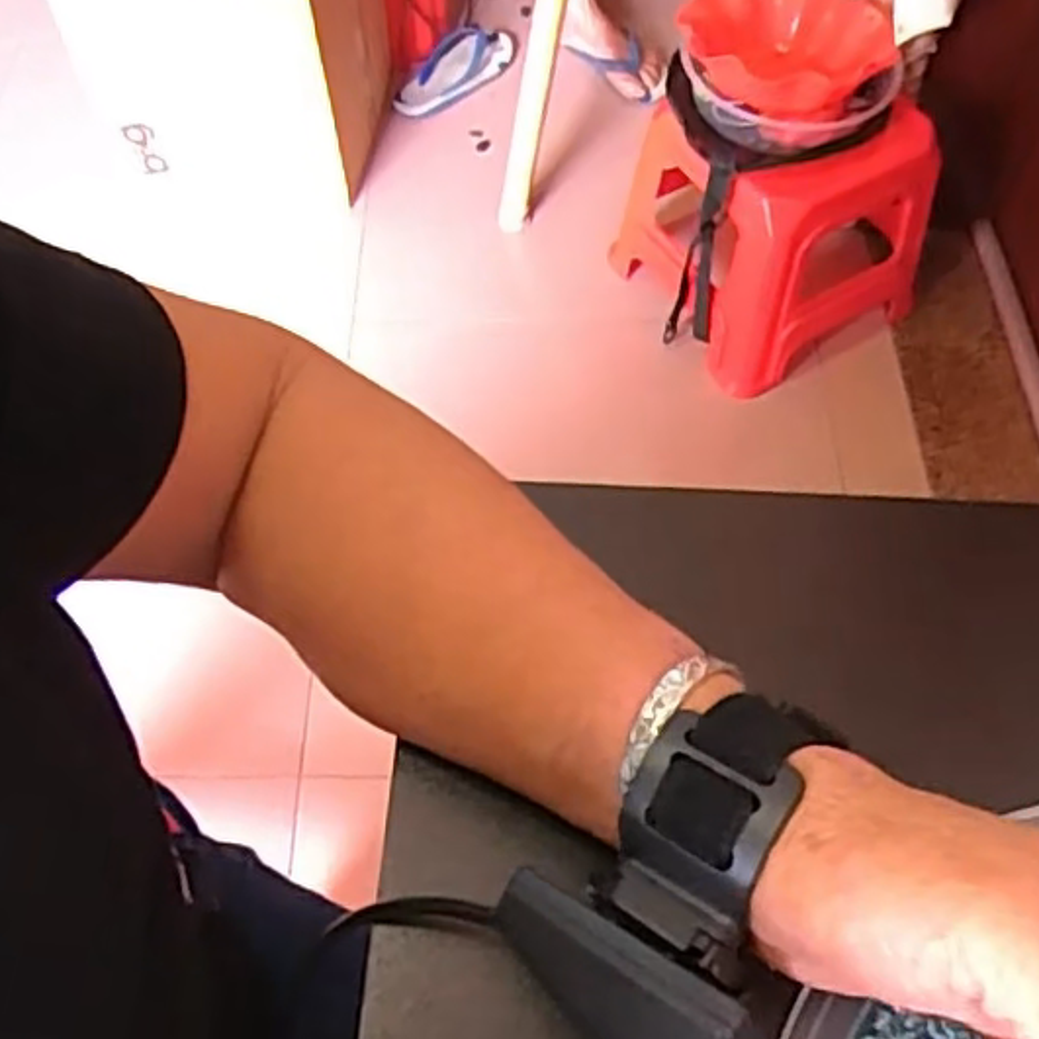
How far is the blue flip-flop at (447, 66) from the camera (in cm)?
173.1
